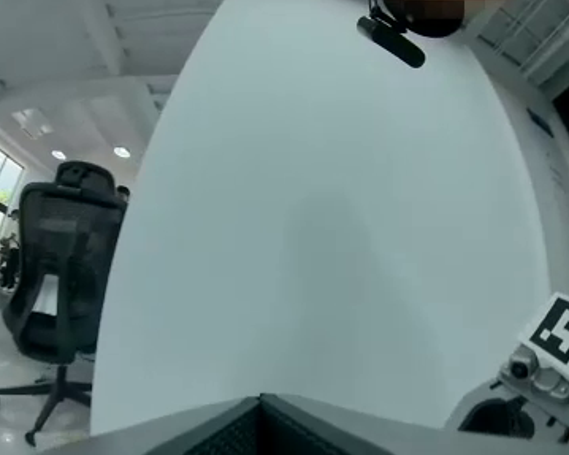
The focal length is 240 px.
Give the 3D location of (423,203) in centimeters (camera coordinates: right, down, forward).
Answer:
(40.1, -7.9, 65.8)

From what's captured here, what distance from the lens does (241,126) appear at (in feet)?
2.149

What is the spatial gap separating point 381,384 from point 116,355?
1.982 feet

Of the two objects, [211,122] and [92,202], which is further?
[92,202]

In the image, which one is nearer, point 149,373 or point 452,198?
point 149,373

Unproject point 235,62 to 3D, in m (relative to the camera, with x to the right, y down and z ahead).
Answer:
(-0.156, -0.577, 0.766)

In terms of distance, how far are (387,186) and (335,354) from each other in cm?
46.6

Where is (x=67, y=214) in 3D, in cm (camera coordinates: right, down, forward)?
(-91.4, -9.7, 80.1)

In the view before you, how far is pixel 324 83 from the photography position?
0.781m

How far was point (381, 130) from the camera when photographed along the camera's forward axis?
2.412 feet

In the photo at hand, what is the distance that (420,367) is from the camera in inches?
18.94

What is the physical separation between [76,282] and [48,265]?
0.145 meters

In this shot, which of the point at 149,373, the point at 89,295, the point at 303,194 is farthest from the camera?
the point at 89,295

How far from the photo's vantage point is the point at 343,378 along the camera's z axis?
44.9 centimetres

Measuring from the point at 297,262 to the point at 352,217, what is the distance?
18.7cm

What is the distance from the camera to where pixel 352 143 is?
0.691m

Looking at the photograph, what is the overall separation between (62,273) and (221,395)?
34.87 inches

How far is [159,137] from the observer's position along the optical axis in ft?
1.998

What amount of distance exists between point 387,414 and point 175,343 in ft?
1.691

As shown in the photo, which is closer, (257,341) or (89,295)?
(257,341)

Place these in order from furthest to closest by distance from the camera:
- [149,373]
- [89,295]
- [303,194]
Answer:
1. [89,295]
2. [303,194]
3. [149,373]

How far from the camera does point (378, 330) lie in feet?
1.645

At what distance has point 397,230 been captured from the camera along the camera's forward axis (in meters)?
0.607
